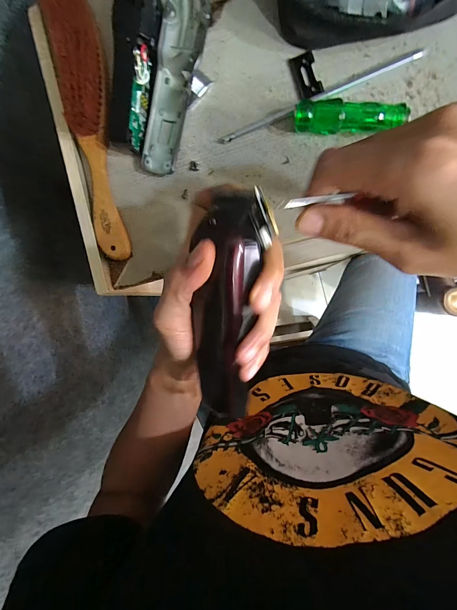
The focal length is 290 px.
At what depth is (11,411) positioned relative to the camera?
42.0cm

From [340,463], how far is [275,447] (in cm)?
5.7

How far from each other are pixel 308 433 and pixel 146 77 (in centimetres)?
37.4

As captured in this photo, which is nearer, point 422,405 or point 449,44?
point 449,44

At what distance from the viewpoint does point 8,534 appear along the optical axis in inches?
14.78

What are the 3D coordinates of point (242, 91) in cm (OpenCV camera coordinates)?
(1.3, -20.5, 28.1)

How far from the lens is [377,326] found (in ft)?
1.87

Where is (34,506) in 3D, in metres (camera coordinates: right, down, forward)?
(-0.277, 0.287, 0.419)

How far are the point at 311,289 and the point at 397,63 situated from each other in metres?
0.92

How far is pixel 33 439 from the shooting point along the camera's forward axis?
443mm

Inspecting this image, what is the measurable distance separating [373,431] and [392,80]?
12.69 inches

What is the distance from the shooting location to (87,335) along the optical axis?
628 mm

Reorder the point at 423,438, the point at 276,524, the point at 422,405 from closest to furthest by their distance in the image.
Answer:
1. the point at 276,524
2. the point at 423,438
3. the point at 422,405

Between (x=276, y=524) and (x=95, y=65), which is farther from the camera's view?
(x=95, y=65)

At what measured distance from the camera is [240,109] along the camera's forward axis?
0.928 ft

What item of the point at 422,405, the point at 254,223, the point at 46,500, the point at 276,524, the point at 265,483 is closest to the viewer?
the point at 254,223

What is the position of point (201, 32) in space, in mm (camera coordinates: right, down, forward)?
(-24, -250, 270)

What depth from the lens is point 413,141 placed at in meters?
0.14

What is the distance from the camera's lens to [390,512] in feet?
0.63

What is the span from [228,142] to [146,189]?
0.09 metres

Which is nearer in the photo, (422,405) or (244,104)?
(244,104)

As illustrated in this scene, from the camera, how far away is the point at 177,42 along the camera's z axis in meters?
0.28

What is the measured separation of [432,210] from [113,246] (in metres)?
0.26
